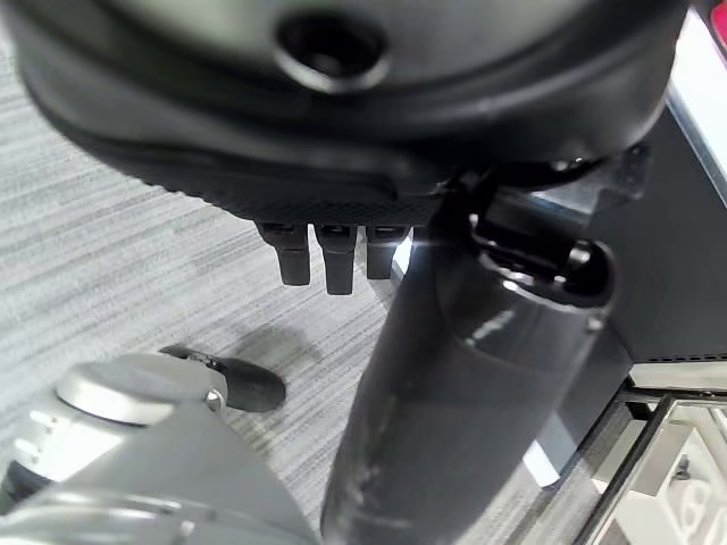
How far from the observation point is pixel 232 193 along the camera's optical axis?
0.07m

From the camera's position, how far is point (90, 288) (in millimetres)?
538

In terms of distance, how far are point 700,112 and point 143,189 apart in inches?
28.44

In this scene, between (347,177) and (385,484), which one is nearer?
(347,177)

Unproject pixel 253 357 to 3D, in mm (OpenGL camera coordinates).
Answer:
(-221, -124, -600)

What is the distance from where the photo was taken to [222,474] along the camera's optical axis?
0.18 metres

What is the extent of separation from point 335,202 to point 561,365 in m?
0.06

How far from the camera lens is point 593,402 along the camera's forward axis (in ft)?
2.18

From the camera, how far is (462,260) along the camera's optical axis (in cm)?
6.4

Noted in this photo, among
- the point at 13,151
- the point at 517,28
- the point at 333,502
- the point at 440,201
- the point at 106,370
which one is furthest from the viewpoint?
the point at 13,151

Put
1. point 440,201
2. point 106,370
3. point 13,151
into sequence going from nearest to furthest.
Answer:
point 440,201, point 106,370, point 13,151

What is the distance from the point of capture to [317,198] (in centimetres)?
7.1

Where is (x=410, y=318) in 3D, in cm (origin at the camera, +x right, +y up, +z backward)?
(0.7, -0.7, -7.4)

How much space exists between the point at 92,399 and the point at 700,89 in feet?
1.54

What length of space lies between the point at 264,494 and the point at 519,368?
16.6 cm

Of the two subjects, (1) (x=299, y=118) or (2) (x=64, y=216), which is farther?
(2) (x=64, y=216)

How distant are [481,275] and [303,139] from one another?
0.122ft

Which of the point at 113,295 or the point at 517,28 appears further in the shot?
the point at 113,295

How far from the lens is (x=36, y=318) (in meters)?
0.51

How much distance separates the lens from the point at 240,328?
60.0 centimetres

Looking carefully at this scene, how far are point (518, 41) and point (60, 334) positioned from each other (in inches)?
27.32

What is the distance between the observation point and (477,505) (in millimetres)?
79

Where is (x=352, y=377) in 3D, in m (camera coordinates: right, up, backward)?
(-0.053, -0.175, -0.656)
